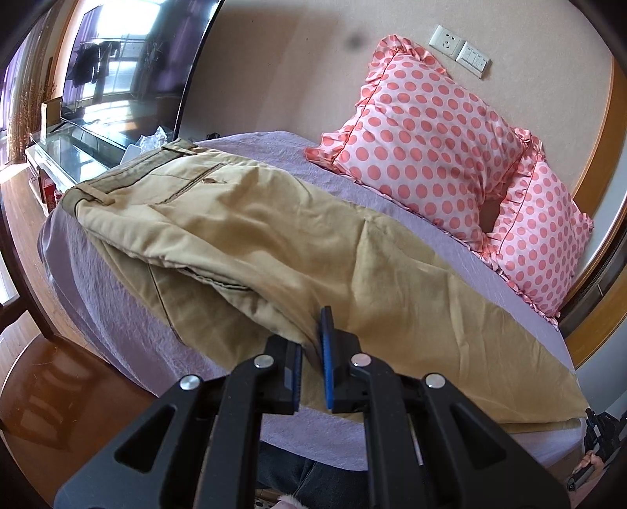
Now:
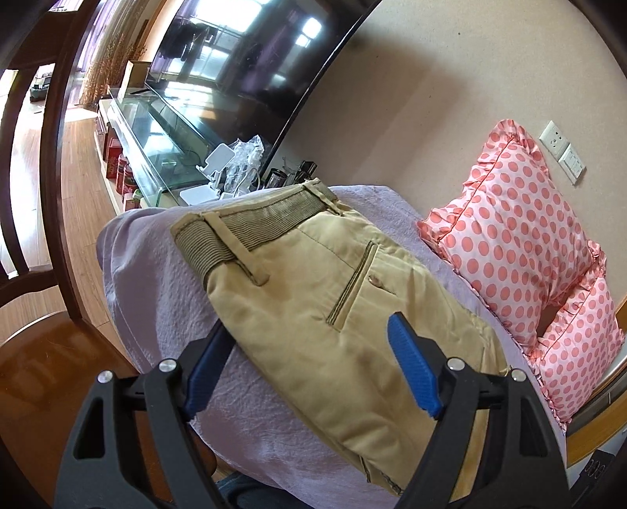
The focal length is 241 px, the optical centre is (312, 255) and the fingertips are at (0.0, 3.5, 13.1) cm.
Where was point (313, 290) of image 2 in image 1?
[148, 201]
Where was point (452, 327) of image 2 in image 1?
[308, 206]
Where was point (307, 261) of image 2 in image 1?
[150, 188]
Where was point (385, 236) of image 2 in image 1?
[239, 157]
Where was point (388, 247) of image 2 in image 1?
[239, 163]
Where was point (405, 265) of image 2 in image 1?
[247, 166]
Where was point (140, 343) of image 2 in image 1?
[76, 307]
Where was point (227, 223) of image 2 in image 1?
[92, 185]
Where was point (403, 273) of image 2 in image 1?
[242, 170]
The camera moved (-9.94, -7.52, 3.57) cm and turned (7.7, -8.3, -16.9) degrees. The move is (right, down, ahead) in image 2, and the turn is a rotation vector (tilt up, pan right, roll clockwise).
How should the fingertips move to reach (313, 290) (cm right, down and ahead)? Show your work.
Match in image 1: (148, 201)
Lens distortion: too large to triangulate
Depth by eye ≈ 14.0 cm
Right of the camera = (x - centre x) * depth / focal length = (313 - 312) * 14.0 / 241 = 0.1 cm
Down from the camera = (y - centre y) * depth / focal length = (290 - 255) * 14.0 / 241 = 2.0 cm
From the fingertips = (right, down, depth) - fingertips = (0.1, 2.0, 14.0) - (0.0, 3.5, 13.1) = (0.1, -1.5, 0.9) cm
Would closing now pinch that exact spot? maybe
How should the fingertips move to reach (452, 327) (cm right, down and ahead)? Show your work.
Match in image 1: (308, 206)
Lens distortion: too large to triangulate
Depth by eye ≈ 19.0 cm
Right of the camera ≈ 13.1 cm
Down from the camera ≈ 6.8 cm
From the fingertips = (right, down, depth) - fingertips = (13.1, 6.8, 19.0) - (0.0, 3.5, 13.1) = (13.1, 3.3, 5.9) cm
Would closing now pinch that exact spot? no
